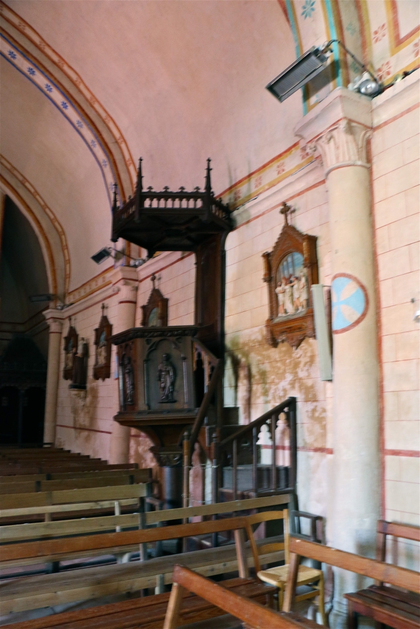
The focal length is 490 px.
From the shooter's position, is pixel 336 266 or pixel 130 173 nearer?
pixel 336 266

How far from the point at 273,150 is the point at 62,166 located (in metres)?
6.08

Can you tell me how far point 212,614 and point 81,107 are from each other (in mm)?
8441

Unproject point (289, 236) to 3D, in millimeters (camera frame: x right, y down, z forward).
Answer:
(830, -815, 5191)

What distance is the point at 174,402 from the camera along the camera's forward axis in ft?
18.3

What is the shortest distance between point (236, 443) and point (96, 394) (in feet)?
19.1

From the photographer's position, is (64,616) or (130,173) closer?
(64,616)

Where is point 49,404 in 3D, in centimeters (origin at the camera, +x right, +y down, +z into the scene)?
(-385, 217, 1188)

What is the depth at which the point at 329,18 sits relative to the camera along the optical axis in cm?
448

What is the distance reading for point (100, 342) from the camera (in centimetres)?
972

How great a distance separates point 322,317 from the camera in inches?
171

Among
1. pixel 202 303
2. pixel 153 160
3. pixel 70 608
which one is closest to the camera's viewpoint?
pixel 70 608

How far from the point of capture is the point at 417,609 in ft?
8.27

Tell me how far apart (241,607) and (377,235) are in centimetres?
322

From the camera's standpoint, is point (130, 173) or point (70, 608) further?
point (130, 173)

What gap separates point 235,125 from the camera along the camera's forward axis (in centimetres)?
641

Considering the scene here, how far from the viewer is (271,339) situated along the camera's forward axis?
17.1ft

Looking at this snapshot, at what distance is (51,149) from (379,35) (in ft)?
24.9

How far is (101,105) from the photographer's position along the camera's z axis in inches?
333

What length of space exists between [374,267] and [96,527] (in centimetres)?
285

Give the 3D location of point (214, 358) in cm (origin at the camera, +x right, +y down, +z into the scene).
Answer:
(5, 47, 530)

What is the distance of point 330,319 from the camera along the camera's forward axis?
4.45 meters

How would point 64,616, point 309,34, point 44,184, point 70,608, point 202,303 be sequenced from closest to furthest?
1. point 64,616
2. point 70,608
3. point 309,34
4. point 202,303
5. point 44,184
